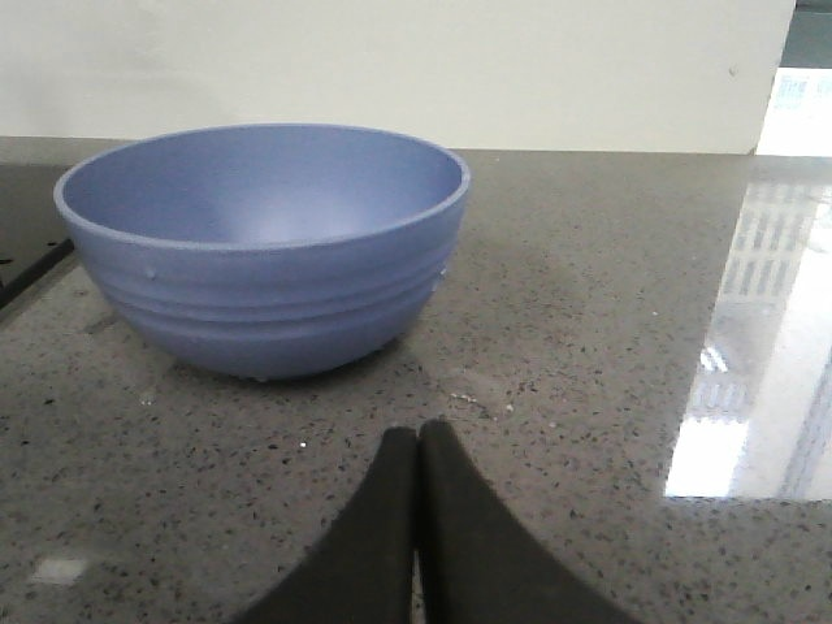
How far is the light blue bowl at x=267, y=252 from me, looking through this camera, in cm? Tell me briefly.
Answer: Somewhere near 17.8 cm.
width of the light blue bowl at x=267, y=252, in cm? Tell me briefly.
Answer: Best guess: 12.3 cm.
